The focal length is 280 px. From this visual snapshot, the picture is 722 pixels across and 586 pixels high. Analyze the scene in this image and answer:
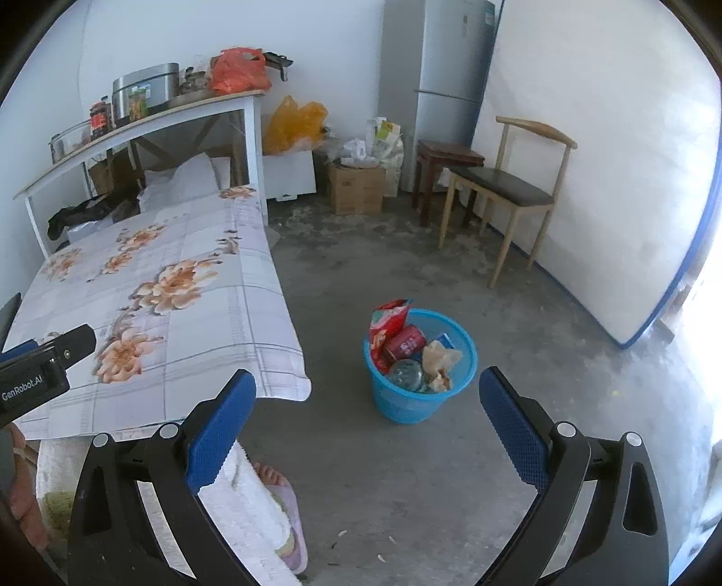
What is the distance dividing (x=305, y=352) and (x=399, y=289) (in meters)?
0.451

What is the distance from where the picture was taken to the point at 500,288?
3.723ft

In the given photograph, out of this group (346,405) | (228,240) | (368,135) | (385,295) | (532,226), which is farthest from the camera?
(368,135)

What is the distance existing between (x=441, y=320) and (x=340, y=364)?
0.331 meters

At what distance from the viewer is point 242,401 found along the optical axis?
9.4 cm

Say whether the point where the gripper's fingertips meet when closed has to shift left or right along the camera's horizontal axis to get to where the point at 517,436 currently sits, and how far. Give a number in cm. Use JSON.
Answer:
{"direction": "right", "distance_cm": 4.8}

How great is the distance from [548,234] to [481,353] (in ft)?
2.608

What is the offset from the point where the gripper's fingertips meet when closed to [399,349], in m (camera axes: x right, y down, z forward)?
(0.070, 0.087, 0.510)

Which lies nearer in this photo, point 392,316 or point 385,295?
point 392,316

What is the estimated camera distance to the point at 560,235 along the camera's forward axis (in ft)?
3.621

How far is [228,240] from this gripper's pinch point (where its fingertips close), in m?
0.365

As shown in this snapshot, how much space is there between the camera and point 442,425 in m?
0.670

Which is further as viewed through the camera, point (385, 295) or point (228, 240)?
point (385, 295)

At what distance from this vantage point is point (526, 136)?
112.1 cm

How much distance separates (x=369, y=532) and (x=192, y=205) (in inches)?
33.07

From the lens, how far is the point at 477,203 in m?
1.574

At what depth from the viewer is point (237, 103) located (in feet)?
2.075

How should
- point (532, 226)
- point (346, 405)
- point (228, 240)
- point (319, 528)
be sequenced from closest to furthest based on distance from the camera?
point (228, 240) < point (319, 528) < point (346, 405) < point (532, 226)

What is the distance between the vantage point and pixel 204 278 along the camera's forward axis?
0.316 metres

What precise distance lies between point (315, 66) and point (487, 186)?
1.636 meters

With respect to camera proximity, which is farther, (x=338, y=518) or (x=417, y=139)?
(x=417, y=139)

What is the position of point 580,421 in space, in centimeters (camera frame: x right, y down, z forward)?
(69.0, 40.9, 64.1)

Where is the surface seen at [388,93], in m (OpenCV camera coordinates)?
(0.146, -1.510, 1.654)

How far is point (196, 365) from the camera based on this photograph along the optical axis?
0.721 feet

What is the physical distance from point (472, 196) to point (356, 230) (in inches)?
26.37

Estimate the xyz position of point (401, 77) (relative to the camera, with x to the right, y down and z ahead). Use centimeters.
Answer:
(22.1, -149.7, 145.0)

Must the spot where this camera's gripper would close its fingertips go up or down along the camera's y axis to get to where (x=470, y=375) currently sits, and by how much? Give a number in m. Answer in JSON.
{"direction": "down", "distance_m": 0.130}
